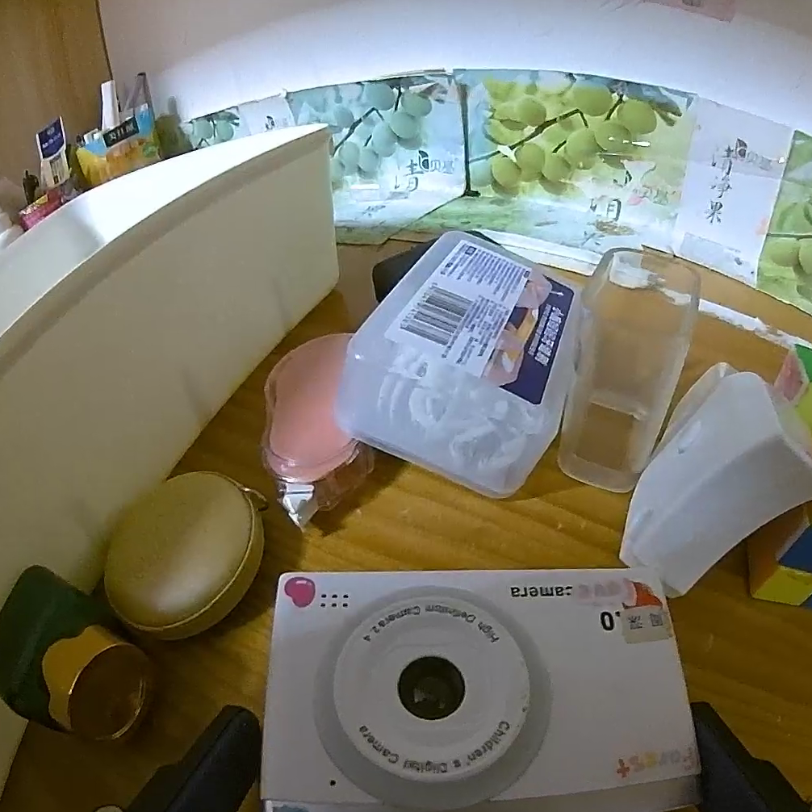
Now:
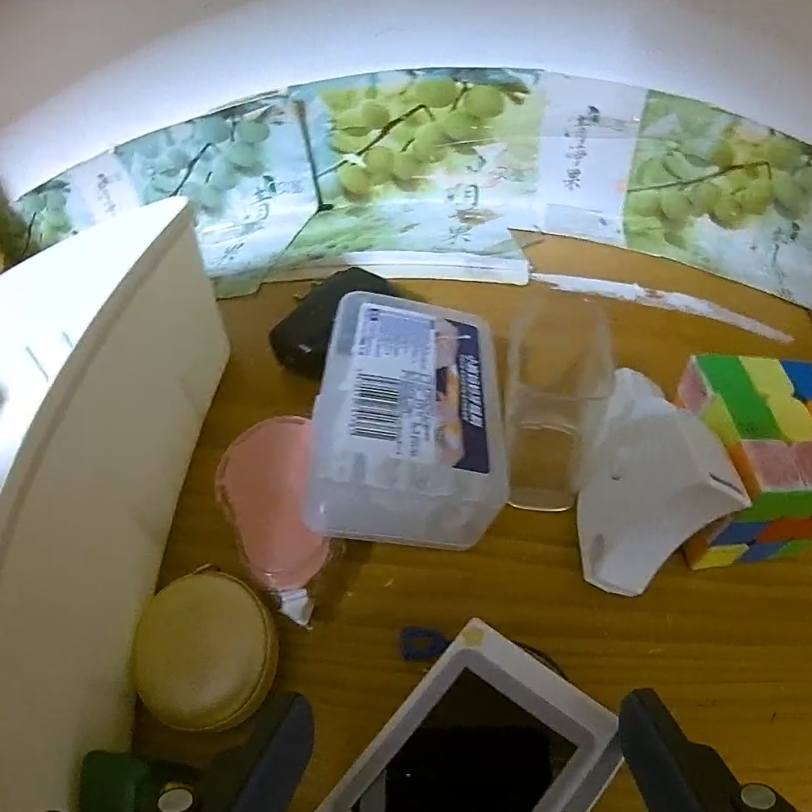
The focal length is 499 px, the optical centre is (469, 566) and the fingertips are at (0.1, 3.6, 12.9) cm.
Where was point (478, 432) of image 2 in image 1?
[540, 368]
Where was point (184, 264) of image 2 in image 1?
[305, 178]
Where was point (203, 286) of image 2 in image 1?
[324, 212]
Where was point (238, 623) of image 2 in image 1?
[225, 529]
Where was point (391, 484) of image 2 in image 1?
[429, 387]
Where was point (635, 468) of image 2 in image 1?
[706, 436]
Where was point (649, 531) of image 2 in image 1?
[707, 496]
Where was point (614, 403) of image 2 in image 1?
[701, 388]
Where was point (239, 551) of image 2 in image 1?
[264, 436]
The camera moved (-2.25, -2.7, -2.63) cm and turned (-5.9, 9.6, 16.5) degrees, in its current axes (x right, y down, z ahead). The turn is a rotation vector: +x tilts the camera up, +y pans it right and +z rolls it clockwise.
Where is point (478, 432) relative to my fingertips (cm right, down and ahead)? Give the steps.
Match in image 1: (540, 368)
Lens distortion: small
Without the rotation = (540, 368) rotated by (5.9, -9.6, -16.5) degrees = (389, 306)
Shift in y = 306 - 432 = -126 px
Pixels from centre = 306 - 566 = -260 px
Depth = (focal length · move down - pixels from centre · move ahead) / shift = (499 · (-2.7) - (-260) · (-2.63)) / (-126) = (-1347.3 - 683.8) / (-126) = -2031.1 / (-126) = 16.1 cm
Right of the camera = (x - centre x) · depth / focal length = (478 - 469) · 16.1 / 499 = 0.3 cm
Down from the camera = (y - centre y) · depth / focal length = (432 - 566) · 16.1 / 499 = -4.3 cm
Offset = (right, down, depth) - fingertips = (0.3, -4.3, 16.1) - (0.1, 3.6, 12.9) = (0.2, -7.9, 3.2) cm
Is that point where the fingertips would close? no
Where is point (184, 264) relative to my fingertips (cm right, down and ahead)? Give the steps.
Match in image 1: (305, 178)
Lens distortion: too large to triangulate
Estimated depth ≈ 14.7 cm
Right of the camera ≈ -11.3 cm
Down from the camera ≈ -12.0 cm
Offset = (right, down, depth) - fingertips = (-11.3, -12.0, 14.7) - (0.1, 3.6, 12.9) = (-11.4, -15.6, 1.8) cm
Is that point where the fingertips would close? no
